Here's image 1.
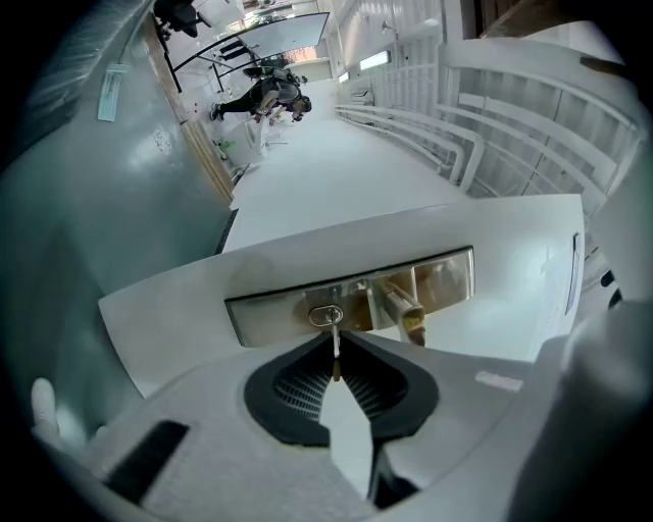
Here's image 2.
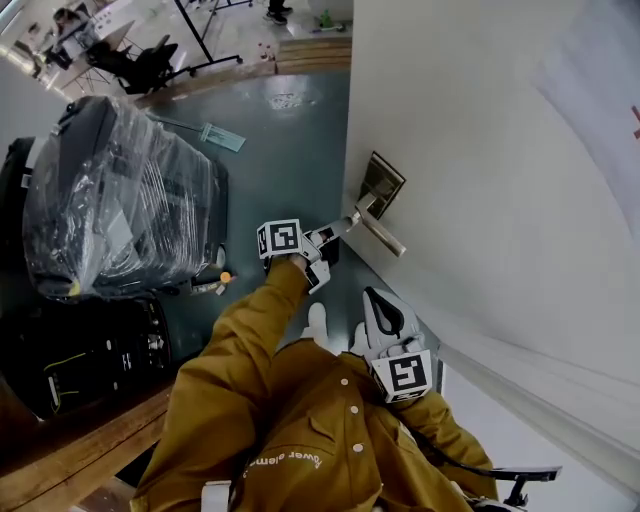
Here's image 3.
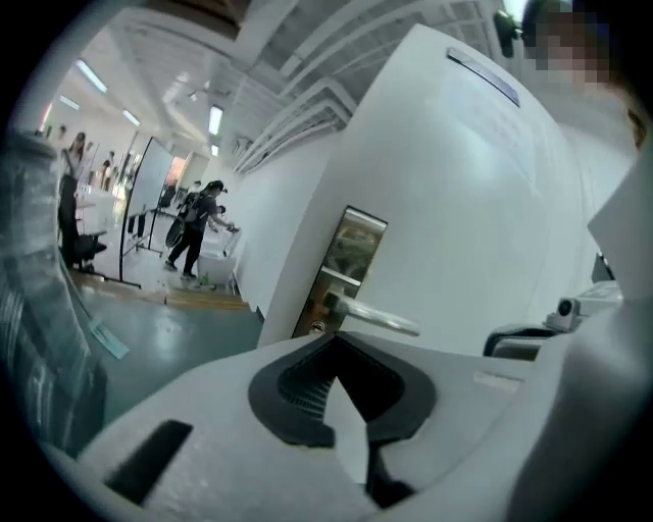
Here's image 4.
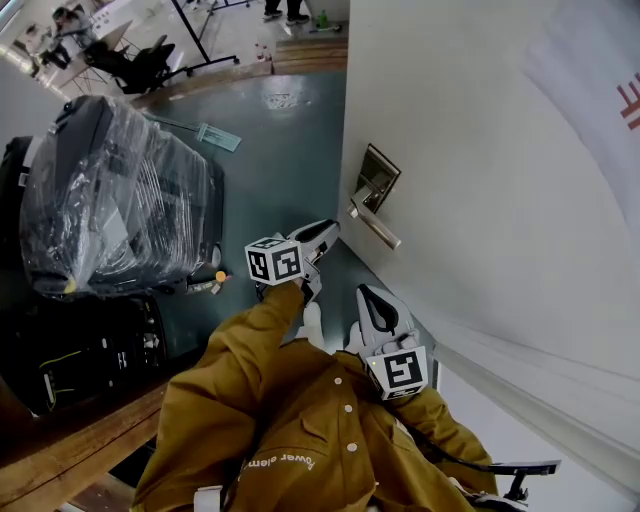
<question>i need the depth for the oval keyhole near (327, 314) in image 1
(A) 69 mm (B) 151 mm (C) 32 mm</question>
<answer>(B)</answer>
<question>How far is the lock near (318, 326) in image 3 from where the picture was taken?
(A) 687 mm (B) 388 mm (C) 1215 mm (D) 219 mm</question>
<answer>(D)</answer>
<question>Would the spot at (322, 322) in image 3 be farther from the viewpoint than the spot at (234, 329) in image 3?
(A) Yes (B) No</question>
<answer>(B)</answer>
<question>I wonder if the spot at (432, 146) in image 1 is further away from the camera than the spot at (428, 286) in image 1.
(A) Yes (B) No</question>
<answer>(A)</answer>
